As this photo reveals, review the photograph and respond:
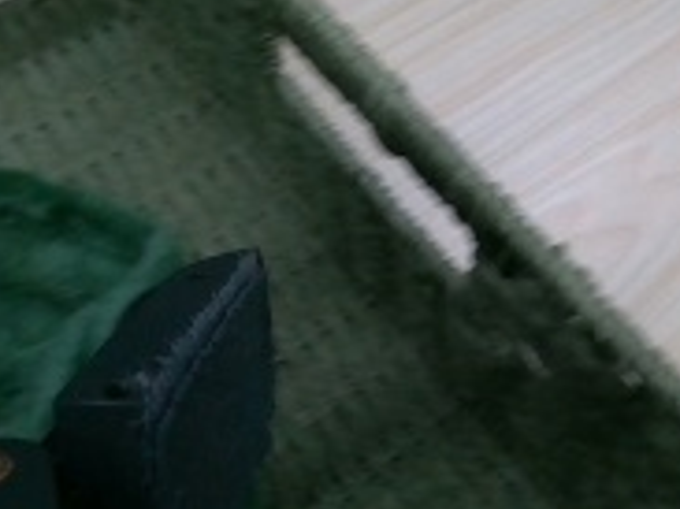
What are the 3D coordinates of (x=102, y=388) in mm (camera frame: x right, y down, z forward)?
(-20, 12, 73)

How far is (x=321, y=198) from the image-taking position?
0.844 feet

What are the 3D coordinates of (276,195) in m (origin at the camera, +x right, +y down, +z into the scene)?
(-0.021, -0.021, 0.289)

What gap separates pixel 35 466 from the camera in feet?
0.23

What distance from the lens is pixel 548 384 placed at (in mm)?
182

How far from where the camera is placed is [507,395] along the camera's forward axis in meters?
0.21

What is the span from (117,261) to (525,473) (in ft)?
0.46

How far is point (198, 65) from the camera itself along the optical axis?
300mm

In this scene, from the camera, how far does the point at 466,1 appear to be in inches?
13.28

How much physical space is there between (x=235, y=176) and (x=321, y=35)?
0.13 m

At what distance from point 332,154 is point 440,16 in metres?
0.14

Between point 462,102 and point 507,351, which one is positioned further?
point 462,102

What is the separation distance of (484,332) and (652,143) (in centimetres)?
14.7

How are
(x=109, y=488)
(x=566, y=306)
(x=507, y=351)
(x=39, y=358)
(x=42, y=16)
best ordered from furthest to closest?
(x=42, y=16) > (x=39, y=358) > (x=507, y=351) > (x=566, y=306) > (x=109, y=488)

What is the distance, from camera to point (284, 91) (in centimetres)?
23.1

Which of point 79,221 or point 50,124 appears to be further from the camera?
point 50,124

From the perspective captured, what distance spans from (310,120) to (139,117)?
0.345 ft

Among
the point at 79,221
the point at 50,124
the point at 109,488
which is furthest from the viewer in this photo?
the point at 50,124

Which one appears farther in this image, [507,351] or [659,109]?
[659,109]

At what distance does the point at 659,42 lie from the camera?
323 millimetres

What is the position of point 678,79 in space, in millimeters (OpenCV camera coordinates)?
(138, -72, 314)

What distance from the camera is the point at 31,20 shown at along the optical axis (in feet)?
1.09

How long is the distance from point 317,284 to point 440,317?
0.206ft
